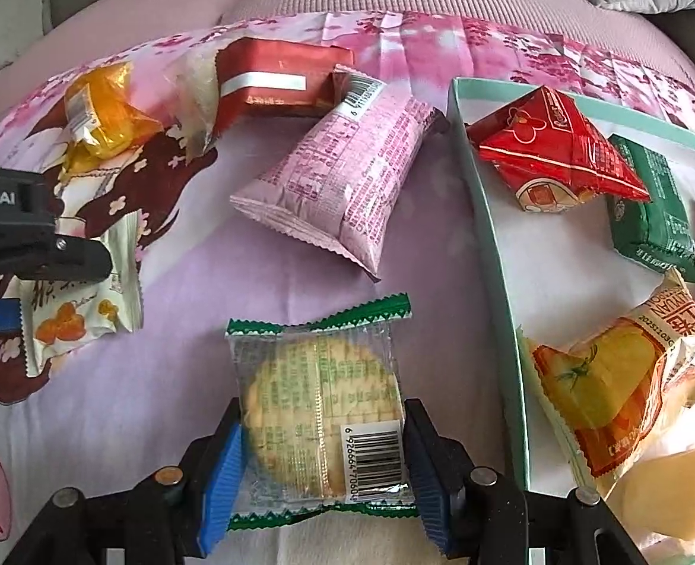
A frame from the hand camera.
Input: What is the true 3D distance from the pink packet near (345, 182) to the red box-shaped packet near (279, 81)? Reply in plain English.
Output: About 3.1 in, straight-line.
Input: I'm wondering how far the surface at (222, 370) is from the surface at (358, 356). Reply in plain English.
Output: Roughly 2.2 in.
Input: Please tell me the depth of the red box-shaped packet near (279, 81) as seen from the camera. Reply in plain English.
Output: The camera is 6.3 in from the red box-shaped packet near (279, 81).
